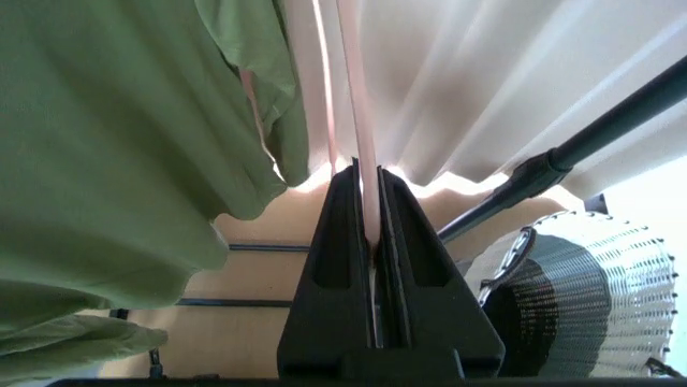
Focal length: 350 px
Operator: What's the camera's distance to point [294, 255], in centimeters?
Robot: 98.8cm.
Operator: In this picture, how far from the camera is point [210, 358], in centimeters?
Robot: 90.0cm.
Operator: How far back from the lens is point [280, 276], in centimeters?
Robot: 97.1cm.
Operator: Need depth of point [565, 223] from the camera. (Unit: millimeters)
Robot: 716mm.
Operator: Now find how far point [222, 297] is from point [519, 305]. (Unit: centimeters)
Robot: 81.6cm.
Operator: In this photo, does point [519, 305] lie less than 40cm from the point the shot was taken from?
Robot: No.
